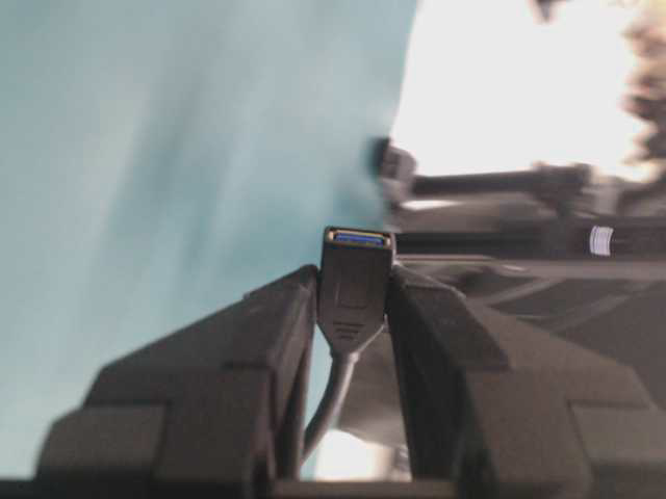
The distance from the camera to the surface at (412, 175) is 56.9 centimeters.
Out of the surface at (496, 246) and the surface at (149, 207), the one further from the camera is the surface at (496, 246).
The camera sees the surface at (50, 227) at a depth of 30.1 centimeters.
As far as I can tell, the surface at (333, 190) is 49.9 centimeters from the camera.
